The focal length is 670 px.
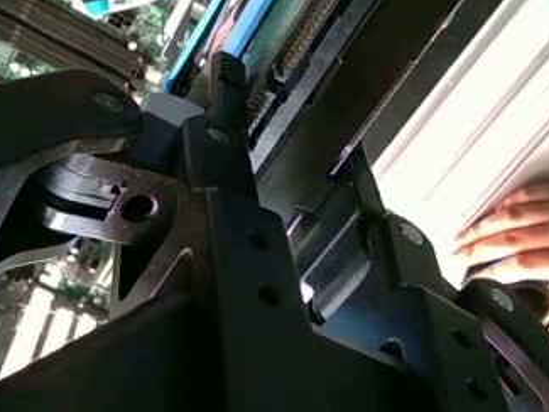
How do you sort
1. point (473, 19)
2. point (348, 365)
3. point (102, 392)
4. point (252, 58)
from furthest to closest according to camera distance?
point (473, 19) > point (252, 58) > point (348, 365) > point (102, 392)

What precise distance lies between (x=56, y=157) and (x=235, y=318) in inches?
1.54

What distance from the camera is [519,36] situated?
444mm

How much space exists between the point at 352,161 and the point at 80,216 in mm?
62

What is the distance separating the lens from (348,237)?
0.451ft

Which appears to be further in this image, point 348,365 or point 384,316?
point 384,316

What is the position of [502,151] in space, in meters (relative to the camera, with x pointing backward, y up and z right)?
(-0.490, 0.040, 0.163)

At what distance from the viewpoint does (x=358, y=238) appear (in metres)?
0.135

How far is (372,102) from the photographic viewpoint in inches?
5.64

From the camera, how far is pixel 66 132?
9.8 cm

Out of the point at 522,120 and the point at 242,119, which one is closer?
the point at 242,119

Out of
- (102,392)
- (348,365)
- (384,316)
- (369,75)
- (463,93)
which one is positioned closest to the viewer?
(102,392)

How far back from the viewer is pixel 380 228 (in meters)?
0.131

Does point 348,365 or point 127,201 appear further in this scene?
point 127,201

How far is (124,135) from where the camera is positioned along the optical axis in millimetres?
110

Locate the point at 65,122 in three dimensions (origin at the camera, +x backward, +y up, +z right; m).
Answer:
(-0.100, 0.013, -0.032)

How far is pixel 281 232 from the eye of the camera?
0.320ft

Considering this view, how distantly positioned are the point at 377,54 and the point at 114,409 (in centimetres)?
9.5

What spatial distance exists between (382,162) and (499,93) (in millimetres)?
93

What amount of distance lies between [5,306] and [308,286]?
40.1cm

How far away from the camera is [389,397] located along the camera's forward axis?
0.290 feet

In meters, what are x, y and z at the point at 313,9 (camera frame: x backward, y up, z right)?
(-0.140, 0.042, 0.008)
